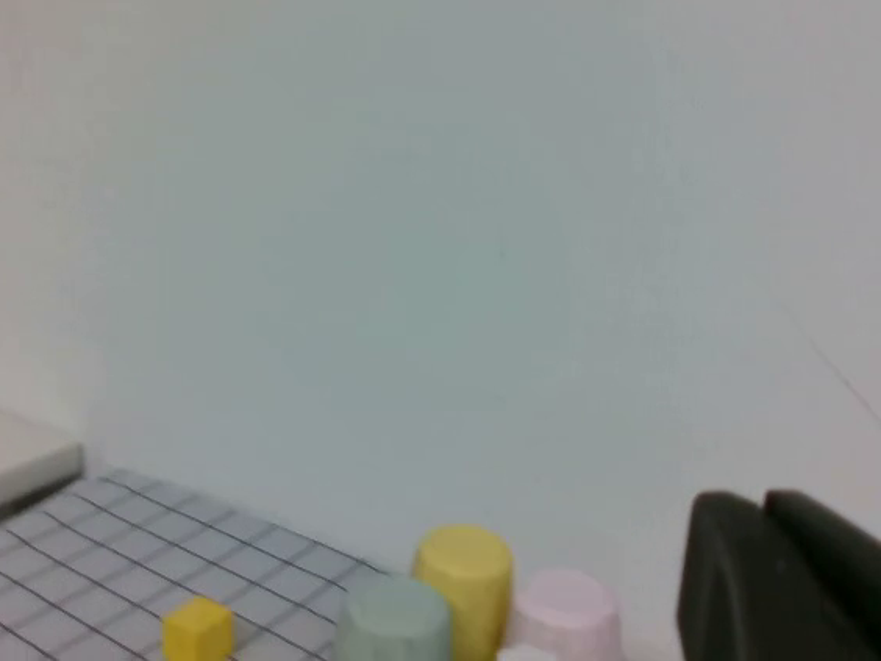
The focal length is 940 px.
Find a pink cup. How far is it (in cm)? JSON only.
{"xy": [566, 618], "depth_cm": 47.2}
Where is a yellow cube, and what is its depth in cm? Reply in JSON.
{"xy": [199, 628], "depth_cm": 59.2}
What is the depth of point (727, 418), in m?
0.565
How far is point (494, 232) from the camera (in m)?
0.611
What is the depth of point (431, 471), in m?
0.687
